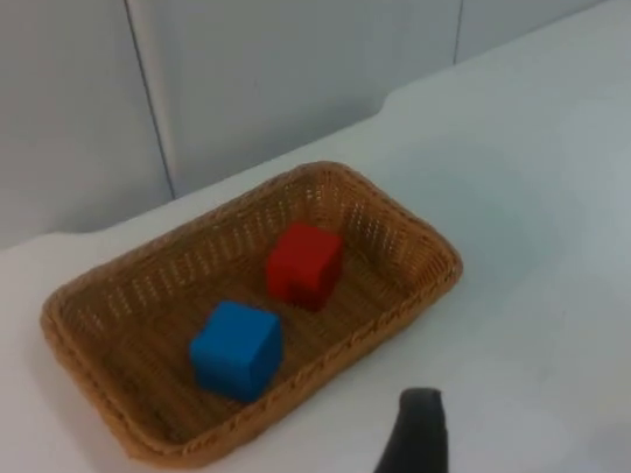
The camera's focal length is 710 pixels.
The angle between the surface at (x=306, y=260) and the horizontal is 3 degrees.
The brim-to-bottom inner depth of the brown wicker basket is 5.6 centimeters.
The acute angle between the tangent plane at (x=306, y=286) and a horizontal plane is 87 degrees.
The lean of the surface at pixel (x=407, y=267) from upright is 19 degrees.
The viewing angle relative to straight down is 46 degrees.
